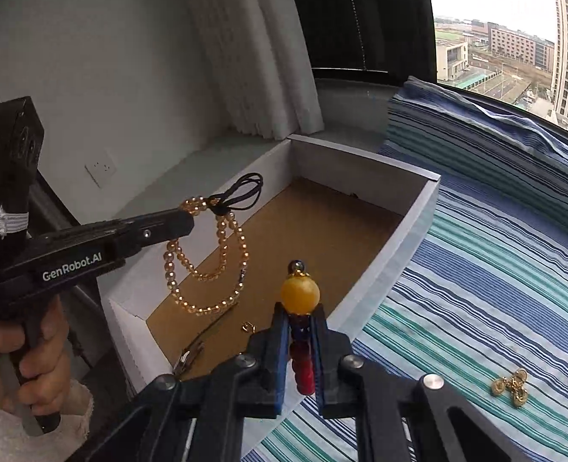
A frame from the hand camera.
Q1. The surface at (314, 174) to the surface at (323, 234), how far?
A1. 0.160 m

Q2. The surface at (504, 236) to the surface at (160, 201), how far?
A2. 0.738 m

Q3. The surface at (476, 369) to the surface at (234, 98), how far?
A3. 0.863 m

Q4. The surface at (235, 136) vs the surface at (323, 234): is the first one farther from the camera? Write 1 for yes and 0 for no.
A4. 1

